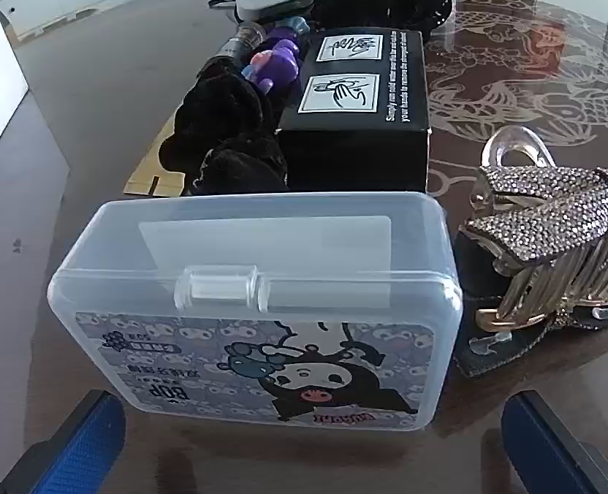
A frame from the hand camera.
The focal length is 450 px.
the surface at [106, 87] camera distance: 30.3 cm
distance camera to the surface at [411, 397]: 9.8 cm
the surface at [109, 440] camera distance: 9.9 cm
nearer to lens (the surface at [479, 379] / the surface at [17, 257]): the surface at [479, 379]
